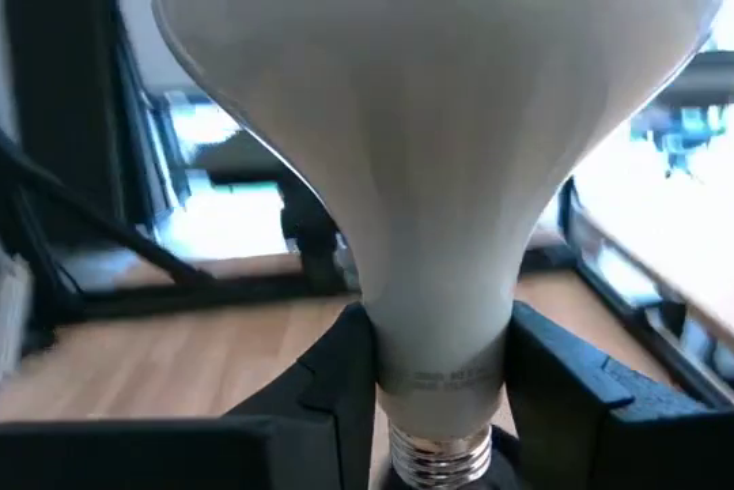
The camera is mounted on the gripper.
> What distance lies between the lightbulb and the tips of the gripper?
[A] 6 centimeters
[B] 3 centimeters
[A]
